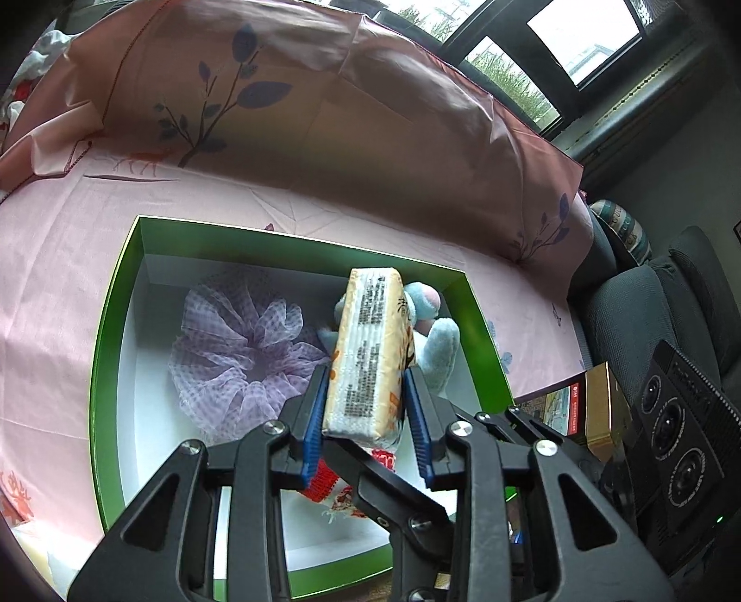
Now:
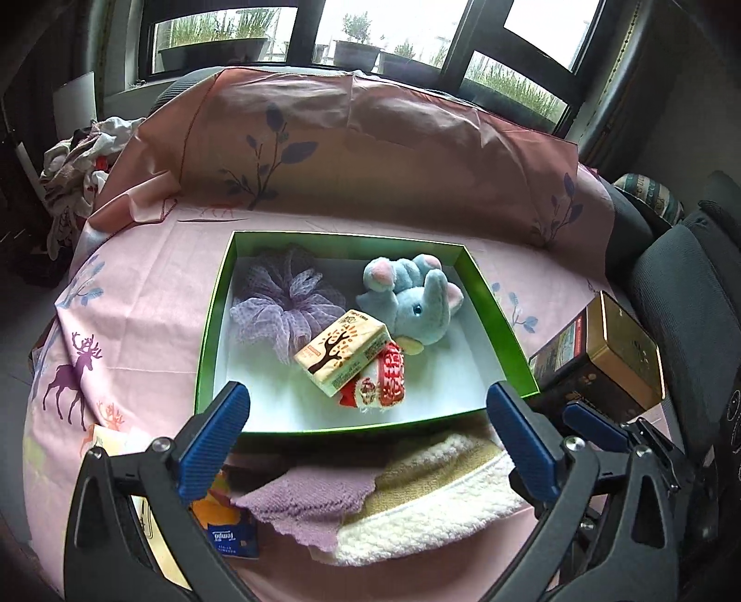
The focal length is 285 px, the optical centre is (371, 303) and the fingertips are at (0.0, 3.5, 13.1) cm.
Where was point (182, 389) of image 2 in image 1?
[80, 460]
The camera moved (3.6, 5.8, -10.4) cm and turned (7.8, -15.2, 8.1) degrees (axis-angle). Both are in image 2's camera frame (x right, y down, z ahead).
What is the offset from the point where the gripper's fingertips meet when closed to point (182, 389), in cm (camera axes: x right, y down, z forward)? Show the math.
In image 1: (80, 460)
Lens distortion: too large to triangulate
Depth by eye ≈ 21.4 cm
Right of the camera ≈ -17.7 cm
Down from the camera ≈ 8.0 cm
From the fingertips = (right, down, depth) − fingertips = (-17.7, 8.0, 21.4) − (0.0, 3.5, 13.1) = (-17.7, 4.5, 8.3) cm
Is that point where the fingertips would close? no
